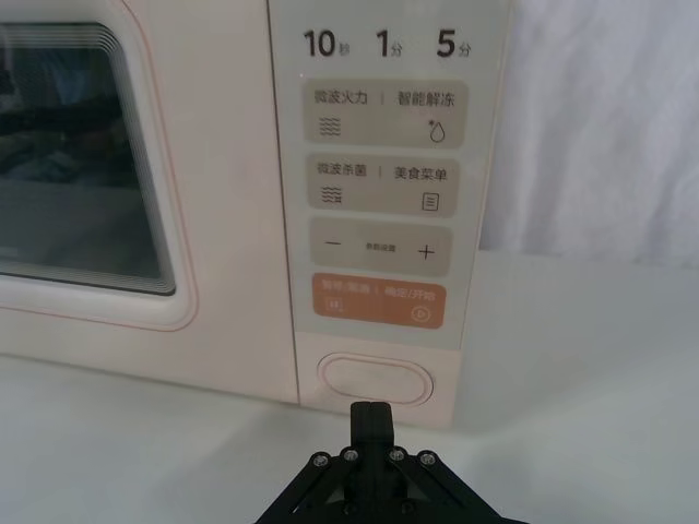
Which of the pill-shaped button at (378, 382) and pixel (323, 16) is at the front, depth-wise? Pixel (323, 16)
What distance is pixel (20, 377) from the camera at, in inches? Roughly 10.6in
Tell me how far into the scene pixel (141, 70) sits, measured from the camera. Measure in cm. Roughly 16.6cm
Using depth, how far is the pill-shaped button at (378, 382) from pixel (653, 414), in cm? Roughly 16.7cm
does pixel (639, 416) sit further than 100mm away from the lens Yes
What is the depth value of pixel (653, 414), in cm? Roughly 24.6cm
